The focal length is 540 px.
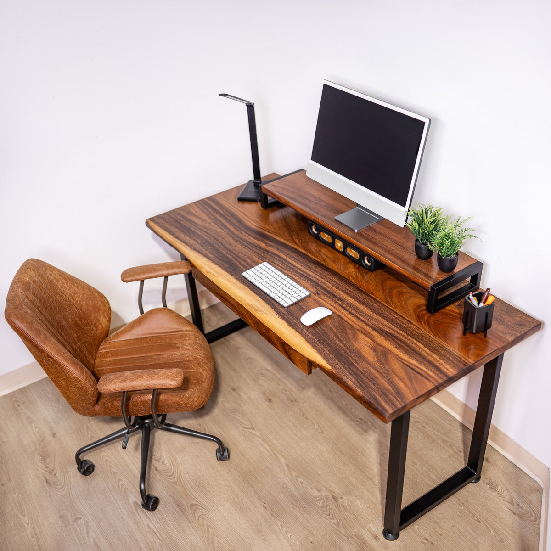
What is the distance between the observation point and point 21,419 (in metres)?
2.66

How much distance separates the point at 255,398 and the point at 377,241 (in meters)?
1.04

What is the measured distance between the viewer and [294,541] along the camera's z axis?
2.07 metres

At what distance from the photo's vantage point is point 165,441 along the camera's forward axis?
2.49 metres

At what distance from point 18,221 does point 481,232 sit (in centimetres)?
202

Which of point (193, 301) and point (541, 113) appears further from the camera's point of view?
point (193, 301)

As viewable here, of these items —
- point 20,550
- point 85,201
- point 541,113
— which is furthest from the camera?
point 85,201

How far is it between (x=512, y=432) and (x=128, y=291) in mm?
2026

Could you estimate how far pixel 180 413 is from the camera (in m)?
2.63

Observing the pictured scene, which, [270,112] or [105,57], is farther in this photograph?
[270,112]

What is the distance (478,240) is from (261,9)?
152 cm

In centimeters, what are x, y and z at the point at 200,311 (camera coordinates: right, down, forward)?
(-44, 21, 321)

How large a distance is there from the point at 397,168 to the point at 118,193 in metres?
1.43

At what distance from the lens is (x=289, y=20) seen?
8.26 ft

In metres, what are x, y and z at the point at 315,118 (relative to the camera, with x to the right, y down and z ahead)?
(0.19, -0.74, 2.56)

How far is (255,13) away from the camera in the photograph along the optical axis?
2.61 metres

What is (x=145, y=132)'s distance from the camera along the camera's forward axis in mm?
2639

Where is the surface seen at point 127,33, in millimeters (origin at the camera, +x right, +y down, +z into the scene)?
(-654, -1073, 2389)

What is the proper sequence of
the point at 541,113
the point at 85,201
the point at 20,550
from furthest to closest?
the point at 85,201 > the point at 20,550 > the point at 541,113

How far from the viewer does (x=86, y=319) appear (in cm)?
228

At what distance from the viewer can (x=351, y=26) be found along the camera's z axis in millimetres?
2215

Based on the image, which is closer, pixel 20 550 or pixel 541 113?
pixel 541 113

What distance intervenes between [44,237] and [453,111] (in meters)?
1.92
